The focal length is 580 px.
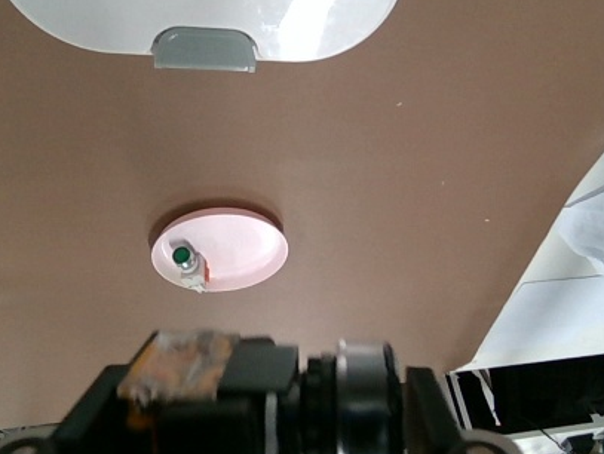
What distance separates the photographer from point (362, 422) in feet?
0.47

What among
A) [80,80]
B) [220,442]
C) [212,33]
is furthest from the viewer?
[80,80]

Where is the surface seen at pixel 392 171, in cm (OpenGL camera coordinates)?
(11.3, 7.0, -71.5)

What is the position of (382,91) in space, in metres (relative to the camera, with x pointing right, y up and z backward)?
(0.085, 0.145, -0.604)

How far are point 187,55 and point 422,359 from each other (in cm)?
100.1

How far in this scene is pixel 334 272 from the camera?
0.89 metres

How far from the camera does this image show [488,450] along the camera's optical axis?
0.12m

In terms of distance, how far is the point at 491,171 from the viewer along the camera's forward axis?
2.433ft

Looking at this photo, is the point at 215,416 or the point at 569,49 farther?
the point at 569,49

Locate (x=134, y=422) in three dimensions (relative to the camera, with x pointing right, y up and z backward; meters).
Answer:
(-0.040, -0.047, -0.141)

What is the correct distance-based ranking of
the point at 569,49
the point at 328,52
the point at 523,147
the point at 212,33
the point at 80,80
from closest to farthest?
the point at 212,33 → the point at 328,52 → the point at 80,80 → the point at 569,49 → the point at 523,147

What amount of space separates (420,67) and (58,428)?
0.54 m

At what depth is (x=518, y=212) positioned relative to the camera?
32.59 inches

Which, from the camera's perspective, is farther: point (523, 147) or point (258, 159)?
point (523, 147)

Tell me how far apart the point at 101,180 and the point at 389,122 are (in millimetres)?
335

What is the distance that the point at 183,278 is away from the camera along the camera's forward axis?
81.1 cm

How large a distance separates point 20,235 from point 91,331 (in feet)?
0.90

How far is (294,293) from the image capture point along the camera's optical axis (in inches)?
36.40

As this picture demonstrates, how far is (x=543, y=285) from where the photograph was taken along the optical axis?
40.87 inches

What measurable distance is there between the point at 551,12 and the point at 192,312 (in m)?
0.66

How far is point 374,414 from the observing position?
0.14 meters

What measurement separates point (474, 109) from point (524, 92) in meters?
0.06

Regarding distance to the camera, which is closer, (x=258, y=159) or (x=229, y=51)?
(x=229, y=51)
